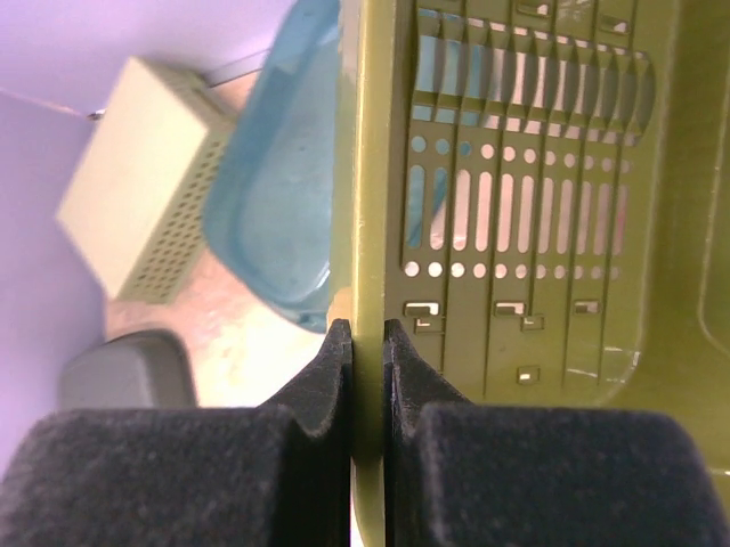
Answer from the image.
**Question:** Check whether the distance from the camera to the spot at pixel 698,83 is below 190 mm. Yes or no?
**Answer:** no

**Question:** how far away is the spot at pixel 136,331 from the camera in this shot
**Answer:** 696 mm

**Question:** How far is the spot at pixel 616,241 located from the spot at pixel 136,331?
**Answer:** 680 mm

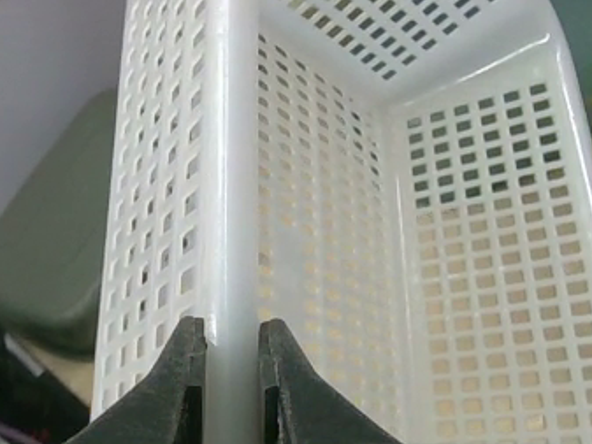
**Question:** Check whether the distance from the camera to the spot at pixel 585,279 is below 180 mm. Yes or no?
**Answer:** no

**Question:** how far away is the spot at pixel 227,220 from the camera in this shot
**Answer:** 131 mm

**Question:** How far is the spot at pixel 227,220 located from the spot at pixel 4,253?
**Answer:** 740 mm

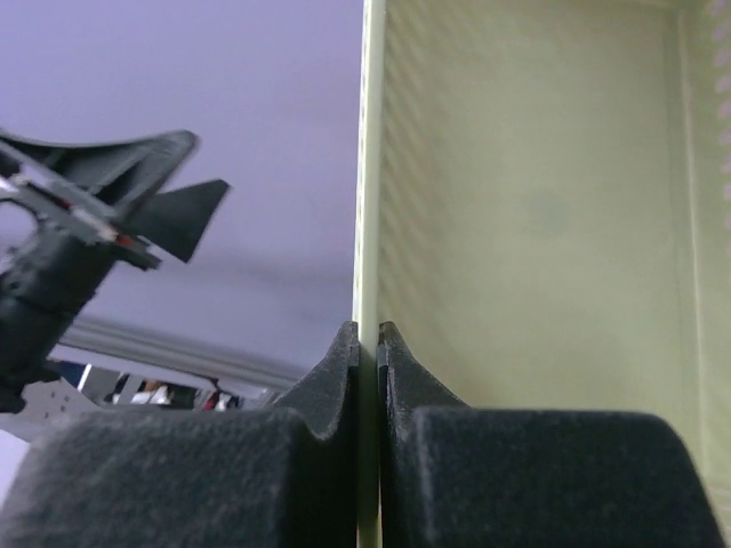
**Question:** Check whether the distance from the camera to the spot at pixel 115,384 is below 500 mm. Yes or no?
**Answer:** no

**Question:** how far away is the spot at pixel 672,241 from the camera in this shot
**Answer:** 230 mm

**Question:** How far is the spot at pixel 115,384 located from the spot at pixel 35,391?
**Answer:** 932 mm

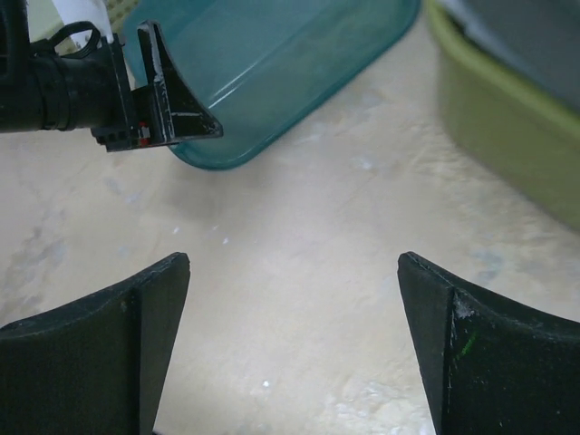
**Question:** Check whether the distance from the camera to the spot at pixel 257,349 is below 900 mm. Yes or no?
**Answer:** yes

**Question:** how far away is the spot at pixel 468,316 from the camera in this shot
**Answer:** 90 mm

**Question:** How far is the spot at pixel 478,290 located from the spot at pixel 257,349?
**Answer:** 324 mm

